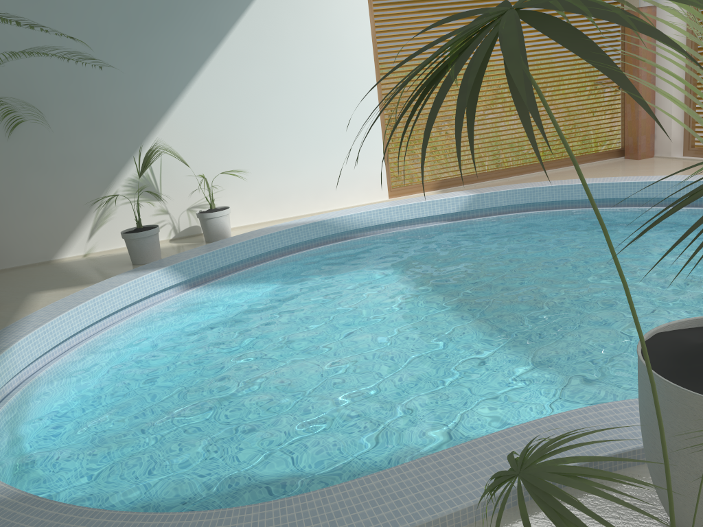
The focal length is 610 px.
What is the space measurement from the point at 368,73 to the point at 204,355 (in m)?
4.87

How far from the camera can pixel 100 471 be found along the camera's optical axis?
3.31 metres

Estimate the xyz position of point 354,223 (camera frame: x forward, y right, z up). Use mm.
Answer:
(7659, 39, 505)

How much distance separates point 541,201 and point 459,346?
13.9ft

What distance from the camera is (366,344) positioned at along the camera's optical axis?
4.50 m

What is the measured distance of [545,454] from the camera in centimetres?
131

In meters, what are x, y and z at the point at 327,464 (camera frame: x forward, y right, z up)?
(3.11, -0.12, -1.03)

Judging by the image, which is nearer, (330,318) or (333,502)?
(333,502)

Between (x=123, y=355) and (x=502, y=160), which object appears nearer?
(x=123, y=355)

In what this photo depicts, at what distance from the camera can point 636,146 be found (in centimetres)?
934

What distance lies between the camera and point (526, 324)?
451 centimetres

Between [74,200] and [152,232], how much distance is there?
1404 millimetres

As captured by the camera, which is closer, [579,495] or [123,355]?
[579,495]

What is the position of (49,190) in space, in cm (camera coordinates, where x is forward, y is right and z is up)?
(721, -358, 87)

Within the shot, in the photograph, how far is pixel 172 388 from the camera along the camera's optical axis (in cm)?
418

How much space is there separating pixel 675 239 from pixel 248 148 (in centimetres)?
503

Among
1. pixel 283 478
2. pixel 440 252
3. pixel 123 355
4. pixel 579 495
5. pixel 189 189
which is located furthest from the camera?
pixel 189 189

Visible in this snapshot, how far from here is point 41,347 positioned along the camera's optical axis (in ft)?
15.6

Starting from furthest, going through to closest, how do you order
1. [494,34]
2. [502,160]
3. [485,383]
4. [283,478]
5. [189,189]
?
[502,160] > [189,189] > [485,383] > [283,478] > [494,34]

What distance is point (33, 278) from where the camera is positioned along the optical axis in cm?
671

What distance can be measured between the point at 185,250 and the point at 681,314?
16.9 feet

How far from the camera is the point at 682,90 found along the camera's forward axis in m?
1.51

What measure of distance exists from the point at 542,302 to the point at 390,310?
1.23 metres
